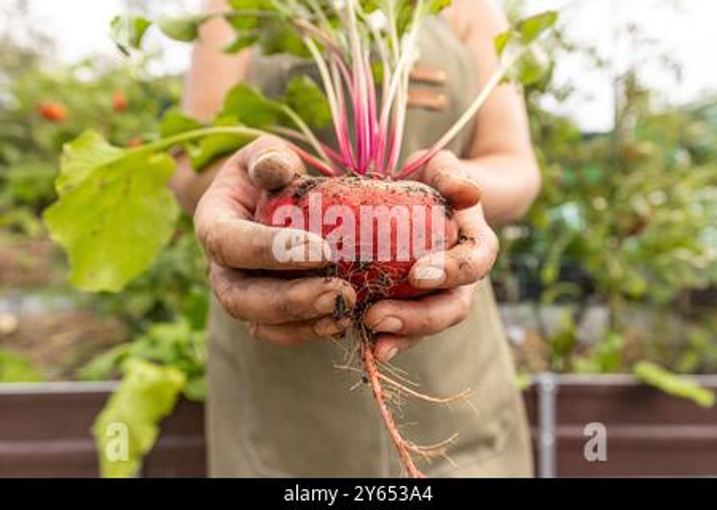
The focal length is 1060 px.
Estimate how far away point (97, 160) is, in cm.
67.1
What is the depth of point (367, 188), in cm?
58.5
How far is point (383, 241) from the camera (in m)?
0.578
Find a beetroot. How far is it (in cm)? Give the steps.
Pixel: (367, 227)
Opposite edges: (262, 200), (454, 244)
Apparent size = sqrt((454 - 262)^2 + (244 - 200)^2) = 197 px
Real size ≈ 10.7 cm
Distance = focal length * real size / apparent size = 1060 * 10.7 / 197 = 57.6 cm
